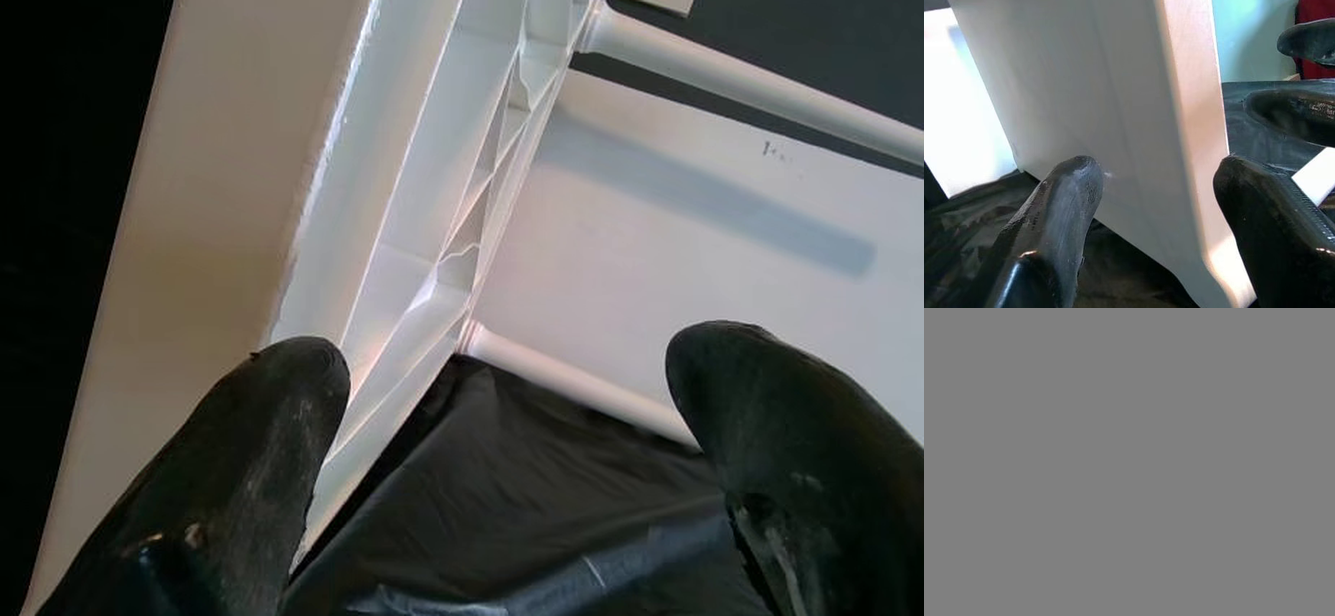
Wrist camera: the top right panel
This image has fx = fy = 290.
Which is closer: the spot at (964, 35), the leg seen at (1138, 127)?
leg seen at (1138, 127)
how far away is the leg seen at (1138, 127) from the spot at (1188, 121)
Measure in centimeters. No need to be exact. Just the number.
4
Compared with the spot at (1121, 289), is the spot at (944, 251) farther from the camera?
Yes.
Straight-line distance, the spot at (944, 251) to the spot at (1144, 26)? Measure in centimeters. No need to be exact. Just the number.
39
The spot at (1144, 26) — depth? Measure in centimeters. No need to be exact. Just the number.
15
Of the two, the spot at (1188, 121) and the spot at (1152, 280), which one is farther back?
spot at (1152, 280)
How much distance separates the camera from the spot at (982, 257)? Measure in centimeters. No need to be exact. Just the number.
35
